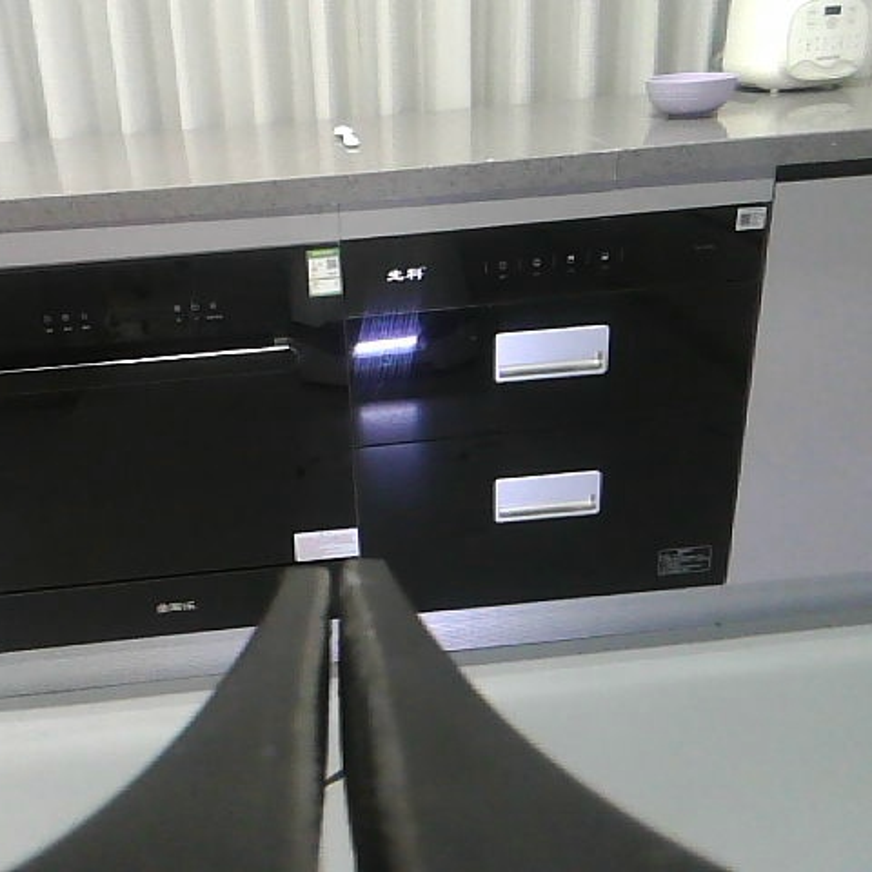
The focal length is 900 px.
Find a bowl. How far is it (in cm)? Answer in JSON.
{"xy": [685, 95], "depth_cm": 134.6}
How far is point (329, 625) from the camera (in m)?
0.10
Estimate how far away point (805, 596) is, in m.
1.51
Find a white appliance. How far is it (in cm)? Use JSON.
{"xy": [787, 44], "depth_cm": 154.1}
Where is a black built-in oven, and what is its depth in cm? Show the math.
Pixel: (549, 380)
Edges: (353, 428), (748, 393)
Apparent size = √((748 − 353)² + (428 − 393)²) = 397 px
Real size ≈ 58.5 cm
Depth = focal length × real size ÷ apparent size = 900 × 58.5 ÷ 397 = 132.6 cm
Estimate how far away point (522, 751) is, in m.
0.07
